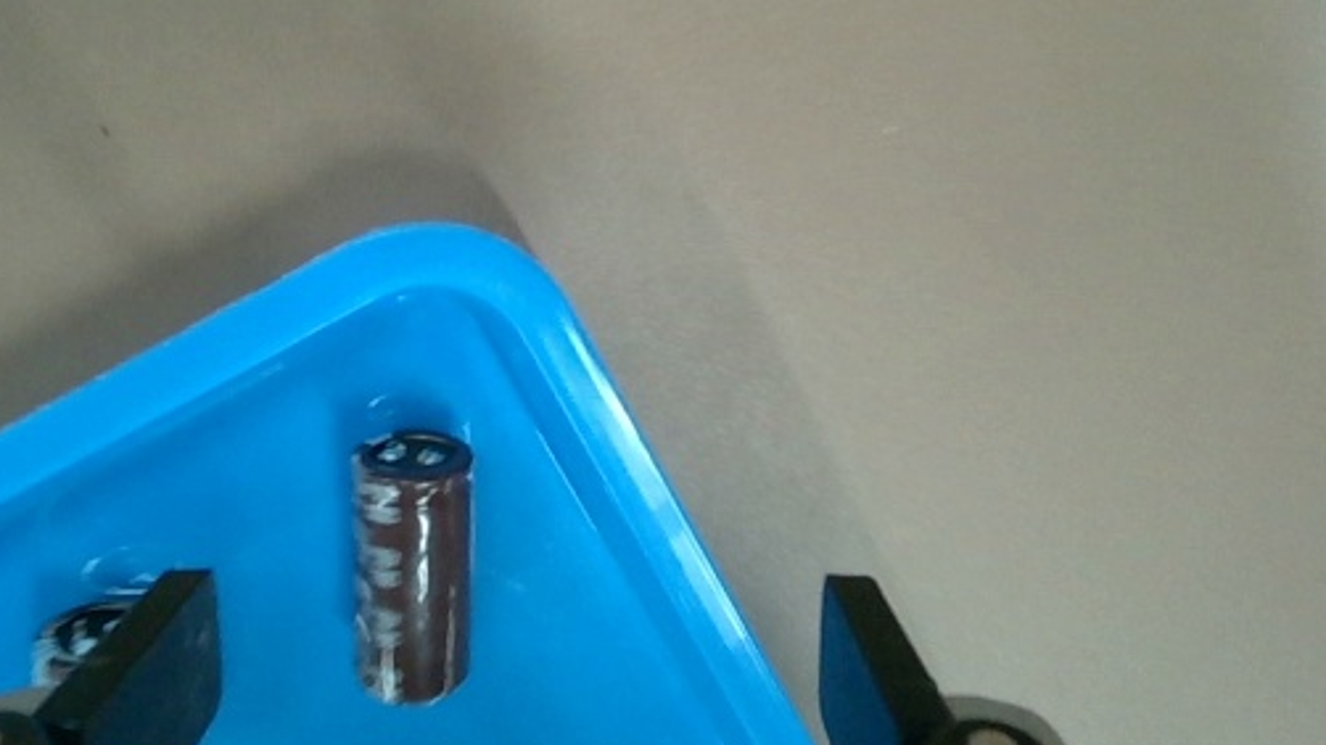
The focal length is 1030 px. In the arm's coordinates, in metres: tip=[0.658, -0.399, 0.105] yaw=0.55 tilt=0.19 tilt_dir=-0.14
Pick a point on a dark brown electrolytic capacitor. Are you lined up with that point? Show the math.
Dark brown electrolytic capacitor: at (413, 471)
Going straight down, the gripper lands at: (486, 404)
Offset right in the picture ~ -0.018 m
Offset up in the picture ~ -0.009 m
Picture right, in the arm's axes = (cos(yaw), sin(yaw)) = (cos(0.55), sin(0.55)) = (0.853, 0.523)
Picture up, in the arm's axes = (-sin(yaw), cos(yaw)) = (-0.523, 0.853)
Move = offset right * picture right + offset up * picture up = -0.018 * (0.853, 0.523) + (-0.009) * (-0.523, 0.853) = (-0.011, -0.017) m
Goal = tip + move = (0.658, -0.399) + (-0.011, -0.017) = (0.647, -0.416) m
Length of the move = sqrt((-0.011)**2 + (-0.017)**2) = 0.02025 m
Lined up (within 0.02 m)? 0.02025 >= 0.02, so no
